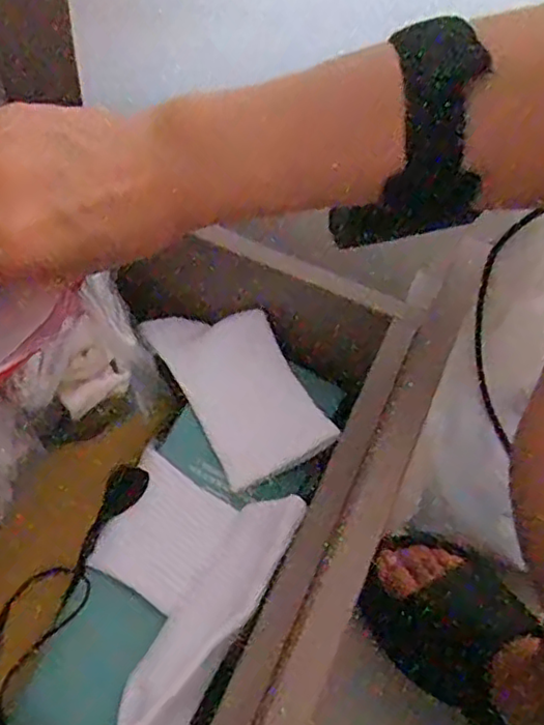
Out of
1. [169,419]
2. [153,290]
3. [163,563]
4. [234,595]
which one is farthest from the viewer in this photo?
[153,290]

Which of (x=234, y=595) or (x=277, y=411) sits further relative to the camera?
(x=277, y=411)

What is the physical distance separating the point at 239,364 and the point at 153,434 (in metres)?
0.079

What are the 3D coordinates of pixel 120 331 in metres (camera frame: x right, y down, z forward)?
(-0.096, -0.019, 0.411)

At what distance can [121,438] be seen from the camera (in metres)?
0.398

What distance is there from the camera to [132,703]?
0.314 meters

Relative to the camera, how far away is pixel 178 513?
37.9 cm

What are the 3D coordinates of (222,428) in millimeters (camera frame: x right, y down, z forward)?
(-32, 43, 420)

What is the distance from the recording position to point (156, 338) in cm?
46.6

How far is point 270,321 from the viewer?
1.492 feet

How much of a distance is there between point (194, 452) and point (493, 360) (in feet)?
0.901

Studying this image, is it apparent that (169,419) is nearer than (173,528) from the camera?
No

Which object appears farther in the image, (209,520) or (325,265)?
(325,265)

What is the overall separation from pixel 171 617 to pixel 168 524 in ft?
0.172

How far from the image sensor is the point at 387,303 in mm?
420

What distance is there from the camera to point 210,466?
40.4 centimetres

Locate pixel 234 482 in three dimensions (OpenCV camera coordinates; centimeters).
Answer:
(-2.3, 7.4, 40.1)

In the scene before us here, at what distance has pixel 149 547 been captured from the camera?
0.366 meters

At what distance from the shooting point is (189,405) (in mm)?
422

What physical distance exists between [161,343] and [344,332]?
0.130m

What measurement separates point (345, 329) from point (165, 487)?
0.154 m

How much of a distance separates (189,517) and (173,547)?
20 mm

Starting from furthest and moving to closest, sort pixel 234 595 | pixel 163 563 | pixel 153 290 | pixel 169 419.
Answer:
pixel 153 290
pixel 169 419
pixel 163 563
pixel 234 595
